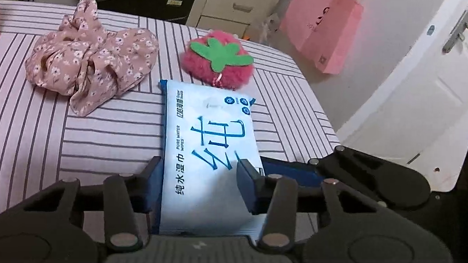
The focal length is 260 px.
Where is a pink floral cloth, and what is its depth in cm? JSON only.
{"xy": [91, 60], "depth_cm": 15.0}
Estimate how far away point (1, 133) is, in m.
0.136
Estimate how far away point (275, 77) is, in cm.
29.9
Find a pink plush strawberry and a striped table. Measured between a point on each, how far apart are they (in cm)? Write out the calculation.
Pink plush strawberry: at (220, 60), depth: about 22.6 cm
Striped table: at (22, 140), depth: about 14.0 cm
Offset across the image: about 14.8 cm
Depth offset = 22.6 - 14.0 = 8.6 cm
Total distance = sqrt(offset across the image^2 + depth offset^2) = sqrt(14.8^2 + 8.6^2) = 17.1 cm
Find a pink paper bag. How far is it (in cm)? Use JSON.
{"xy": [324, 29], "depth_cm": 76.5}
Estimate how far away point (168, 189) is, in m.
0.139
